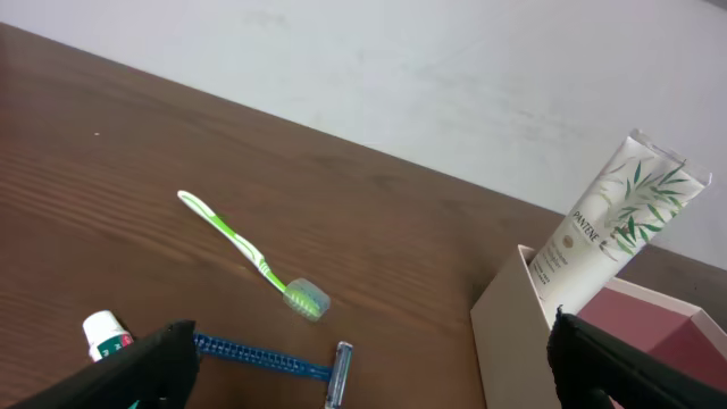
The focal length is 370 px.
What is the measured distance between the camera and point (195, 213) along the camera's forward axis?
1.144ft

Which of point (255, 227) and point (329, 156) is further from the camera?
point (329, 156)

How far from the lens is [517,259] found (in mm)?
305

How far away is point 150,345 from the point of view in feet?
0.25

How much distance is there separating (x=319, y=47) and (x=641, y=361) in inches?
21.56

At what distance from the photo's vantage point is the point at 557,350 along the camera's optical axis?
0.09 m

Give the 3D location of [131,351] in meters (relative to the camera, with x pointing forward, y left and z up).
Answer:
(0.073, 0.047, -0.029)

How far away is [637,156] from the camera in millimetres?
242

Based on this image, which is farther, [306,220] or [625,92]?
[625,92]

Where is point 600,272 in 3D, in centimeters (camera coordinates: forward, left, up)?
(24.8, -15.8, -4.5)

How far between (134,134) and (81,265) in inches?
8.19

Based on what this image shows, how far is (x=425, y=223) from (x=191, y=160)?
0.951ft

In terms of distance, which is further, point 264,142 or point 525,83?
point 525,83

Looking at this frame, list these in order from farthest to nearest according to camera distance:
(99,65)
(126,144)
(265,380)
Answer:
(99,65) → (126,144) → (265,380)

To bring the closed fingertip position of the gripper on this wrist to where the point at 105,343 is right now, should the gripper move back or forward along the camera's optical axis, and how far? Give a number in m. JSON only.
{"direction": "forward", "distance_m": 0.117}

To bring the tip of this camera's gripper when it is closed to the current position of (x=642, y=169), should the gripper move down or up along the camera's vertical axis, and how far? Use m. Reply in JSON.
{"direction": "up", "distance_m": 0.057}

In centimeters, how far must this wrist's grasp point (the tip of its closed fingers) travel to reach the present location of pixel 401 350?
22.3

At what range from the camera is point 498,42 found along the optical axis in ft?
1.70

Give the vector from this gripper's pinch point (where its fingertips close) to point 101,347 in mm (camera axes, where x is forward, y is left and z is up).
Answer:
(116, 152, -48)

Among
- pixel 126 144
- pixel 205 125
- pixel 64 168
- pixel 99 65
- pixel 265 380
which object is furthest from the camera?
pixel 99 65

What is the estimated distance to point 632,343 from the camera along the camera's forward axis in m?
0.36

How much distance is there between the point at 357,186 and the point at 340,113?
0.508 ft

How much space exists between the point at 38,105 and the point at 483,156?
23.38 inches

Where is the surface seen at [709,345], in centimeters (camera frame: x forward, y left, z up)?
(31.2, -29.3, -12.0)

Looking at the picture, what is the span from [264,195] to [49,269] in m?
0.20

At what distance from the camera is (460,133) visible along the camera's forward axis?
591mm

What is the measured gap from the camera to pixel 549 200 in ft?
2.12
